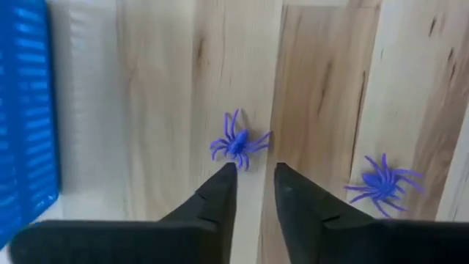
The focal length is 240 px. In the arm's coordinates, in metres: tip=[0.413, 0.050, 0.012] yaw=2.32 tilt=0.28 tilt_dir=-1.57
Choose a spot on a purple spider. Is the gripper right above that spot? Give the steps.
Purple spider: pixel (237, 145)
Going straight down, the gripper lands at: (262, 163)
Error right in the picture ≈ -0.013 m
Error up in the picture ≈ 0.009 m
Picture right, in the arm's axes = (cos(yaw), sin(yaw)) = (cos(2.32), sin(2.32)) = (-0.681, 0.732)
Picture up, in the arm's axes = (-sin(yaw), cos(yaw)) = (-0.732, -0.681)
Move = error right × picture right + error up × picture up = -0.013 × (-0.681, 0.732) + 0.009 × (-0.732, -0.681) = (0.002, -0.016) m
Goal = tip + move = (0.413, 0.050) + (0.002, -0.016) = (0.415, 0.034) m
Distance to move = √(0.002² + (-0.016)²) = 0.016 m
Lined up (within 0.02 m)? 0.016 < 0.02, so yes
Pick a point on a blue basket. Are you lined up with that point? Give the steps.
Blue basket: pixel (28, 150)
Going straight down, the gripper lands at: (262, 163)
Error right in the picture ≈ -0.124 m
Error up in the picture ≈ 0.008 m
Picture right, in the arm's axes = (cos(yaw), sin(yaw)) = (cos(2.32), sin(2.32)) = (-0.681, 0.732)
Picture up, in the arm's axes = (-sin(yaw), cos(yaw)) = (-0.732, -0.681)
Move = error right × picture right + error up × picture up = -0.124 × (-0.681, 0.732) + 0.008 × (-0.732, -0.681) = (0.079, -0.096) m
Goal = tip + move = (0.413, 0.050) + (0.079, -0.096) = (0.492, -0.046) m
Distance to move = √(0.079² + (-0.096)²) = 0.124 m
Lined up (within 0.02 m)? 0.124 ≥ 0.02, so no
